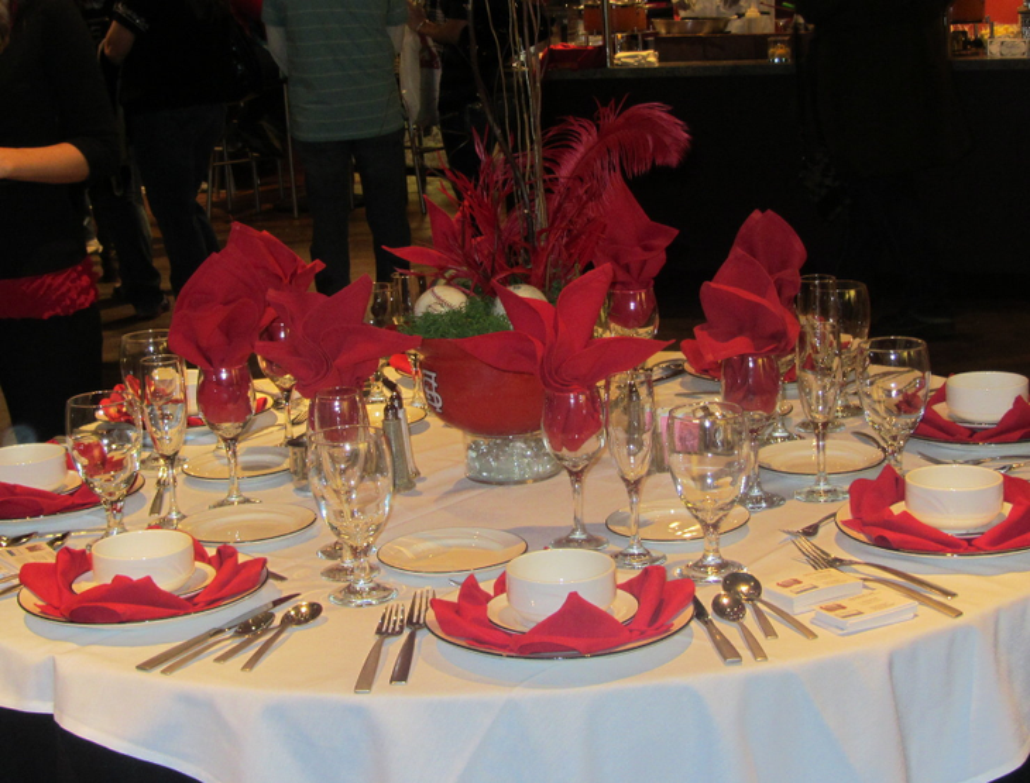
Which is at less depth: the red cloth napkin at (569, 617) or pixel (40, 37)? the red cloth napkin at (569, 617)
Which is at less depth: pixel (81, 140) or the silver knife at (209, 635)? the silver knife at (209, 635)
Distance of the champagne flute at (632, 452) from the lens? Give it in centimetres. approx. 180.6 cm
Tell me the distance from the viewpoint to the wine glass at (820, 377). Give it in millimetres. approx. 1986 mm
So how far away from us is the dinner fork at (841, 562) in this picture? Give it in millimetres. approx. 1777 mm
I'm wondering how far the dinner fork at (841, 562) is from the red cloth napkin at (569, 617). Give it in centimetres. approx. 33.2 cm
